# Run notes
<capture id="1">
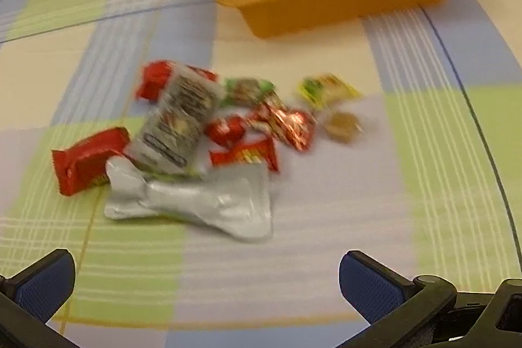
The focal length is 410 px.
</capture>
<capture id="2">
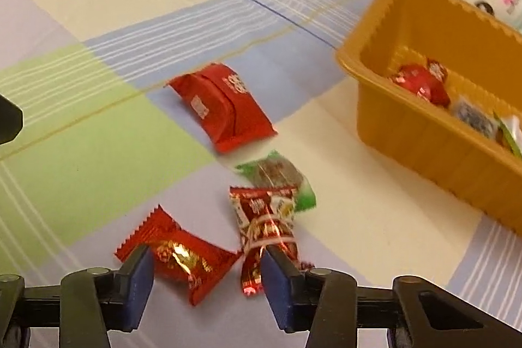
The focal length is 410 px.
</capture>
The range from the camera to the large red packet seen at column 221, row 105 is twenty-three centimetres.
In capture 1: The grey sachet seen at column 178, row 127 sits twenty-nine centimetres from the camera.
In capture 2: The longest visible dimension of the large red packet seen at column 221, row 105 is five centimetres.
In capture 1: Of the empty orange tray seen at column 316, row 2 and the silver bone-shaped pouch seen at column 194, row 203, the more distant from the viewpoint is the empty orange tray.
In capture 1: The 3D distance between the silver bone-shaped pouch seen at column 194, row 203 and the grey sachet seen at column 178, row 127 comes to six centimetres.
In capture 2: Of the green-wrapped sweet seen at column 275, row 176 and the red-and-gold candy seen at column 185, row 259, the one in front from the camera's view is the red-and-gold candy.
